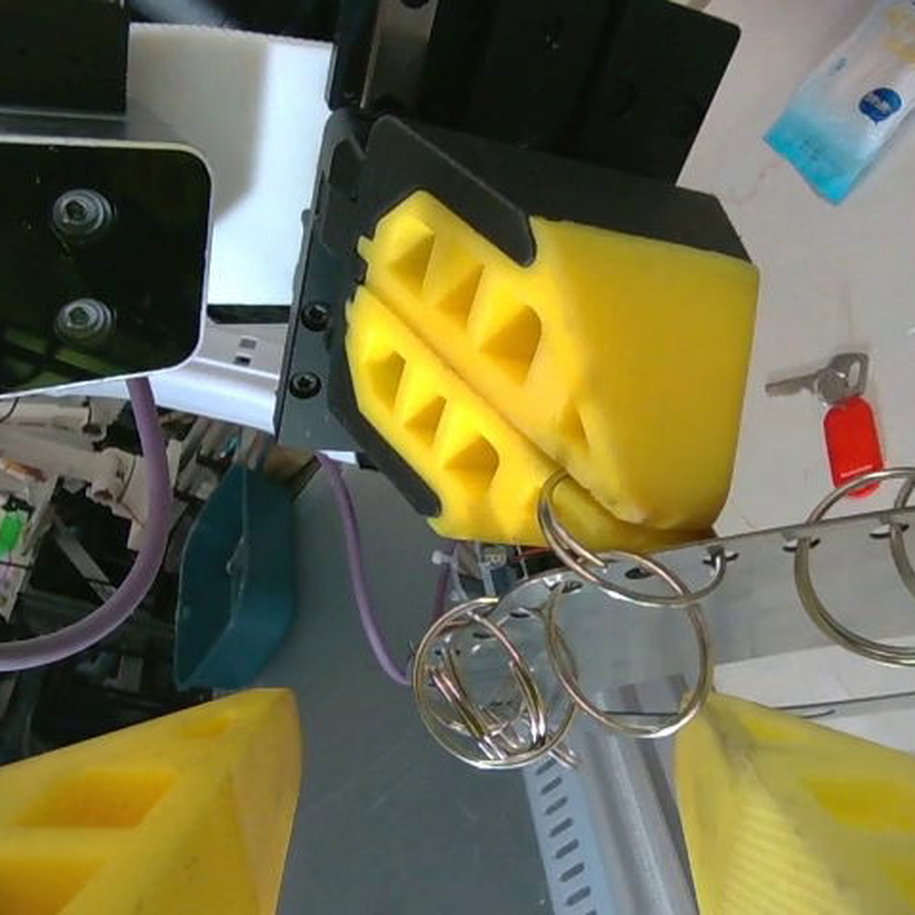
forward gap from the jaw tips along the gripper's axis to the blue packet at (x=883, y=71):
359mm
Up or down in image to aim the fingers at the blue packet at (x=883, y=71):
Up
the blue packet at (x=883, y=71) horizontal side vs hand:
Right
